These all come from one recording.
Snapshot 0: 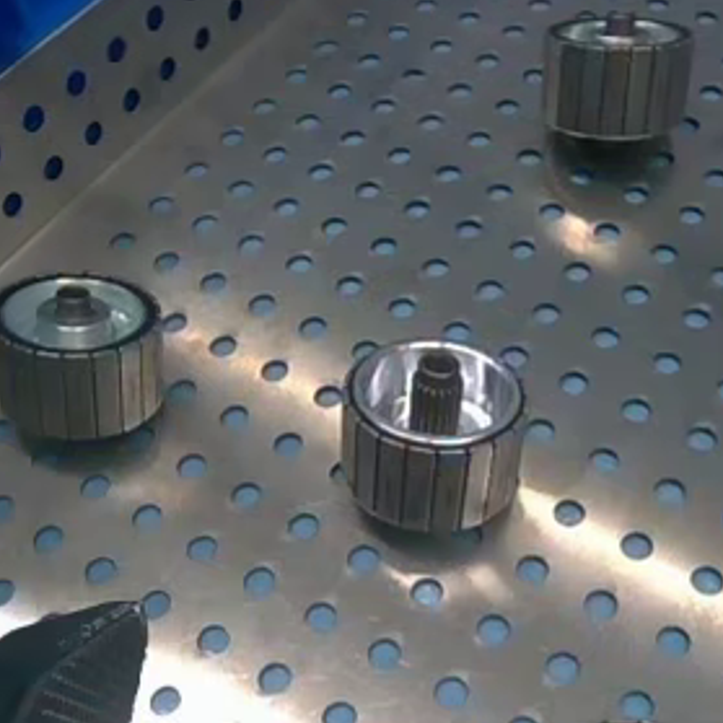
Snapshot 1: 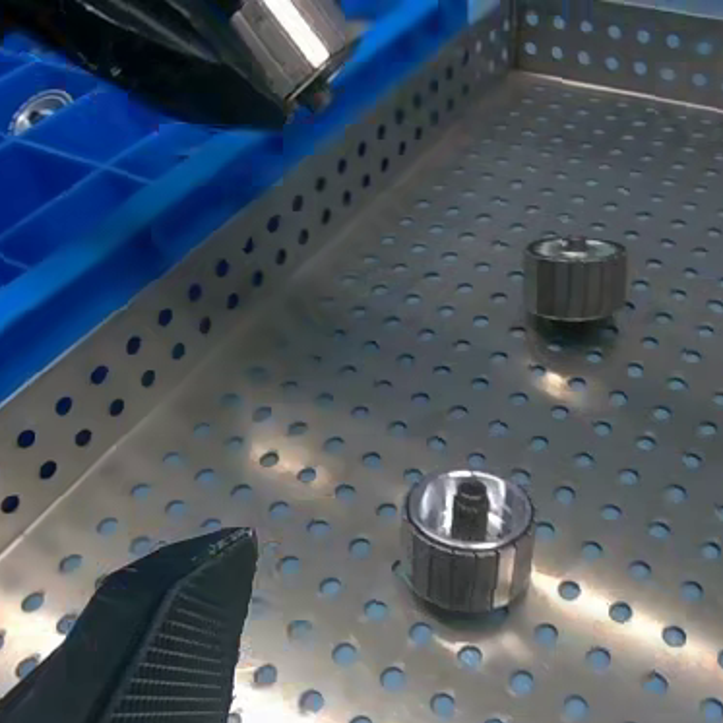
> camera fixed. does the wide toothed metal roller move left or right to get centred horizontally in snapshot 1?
left
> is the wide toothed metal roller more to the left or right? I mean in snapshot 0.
right
